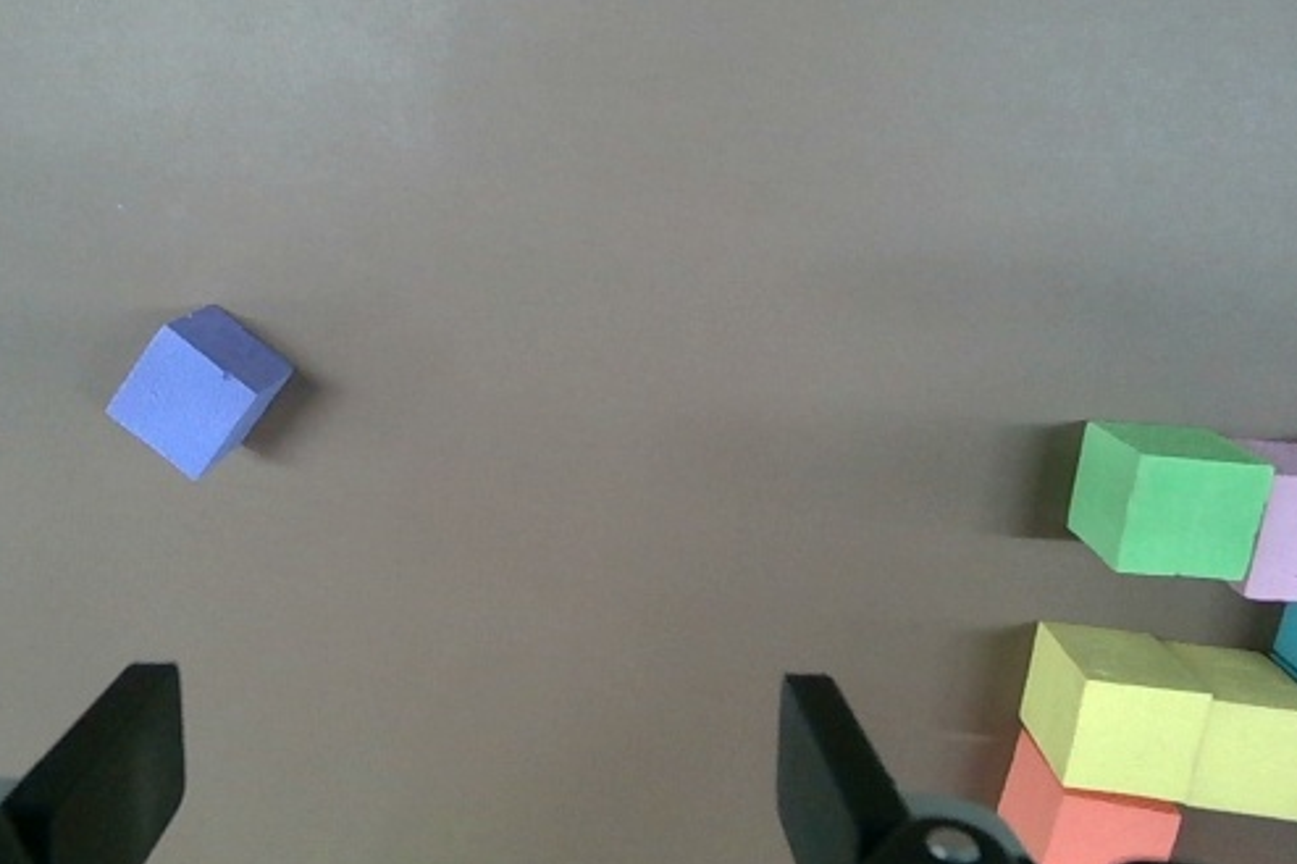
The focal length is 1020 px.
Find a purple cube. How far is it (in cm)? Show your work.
Location: (203, 384)
Opposite edges: (153, 447), (245, 328)
Size in pixels = sqrt((245 - 153)**2 + (447 - 328)**2) = 150 px
Physical size ~ 7.8 cm
Depth = focal length * physical size / size in pixels = 1020 * 7.8 / 150 = 53.0 cm
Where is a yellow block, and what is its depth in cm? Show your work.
Location: (1111, 705)
Opposite edges: (1103, 790), (1128, 631)
Size in pixels = sqrt((1128 - 1103)**2 + (790 - 631)**2) = 161 px
Physical size ~ 8.3 cm
Depth = focal length * physical size / size in pixels = 1020 * 8.3 / 161 = 52.6 cm
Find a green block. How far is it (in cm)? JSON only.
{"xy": [1172, 500], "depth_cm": 47.0}
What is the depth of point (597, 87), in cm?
51.8
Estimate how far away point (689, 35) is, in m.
0.51
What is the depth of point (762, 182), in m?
0.52
